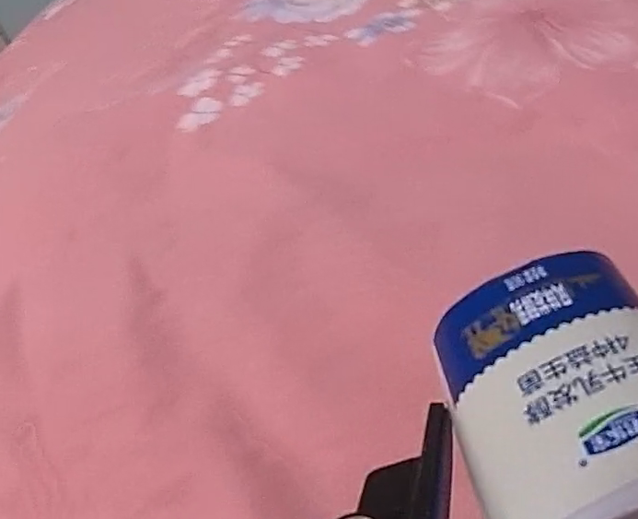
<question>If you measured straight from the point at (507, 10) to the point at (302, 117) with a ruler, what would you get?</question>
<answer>approx. 14 cm</answer>
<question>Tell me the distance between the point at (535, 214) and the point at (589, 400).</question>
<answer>approx. 13 cm</answer>
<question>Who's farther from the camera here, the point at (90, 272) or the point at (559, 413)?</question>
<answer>the point at (90, 272)</answer>
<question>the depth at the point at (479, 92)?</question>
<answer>approx. 26 cm</answer>
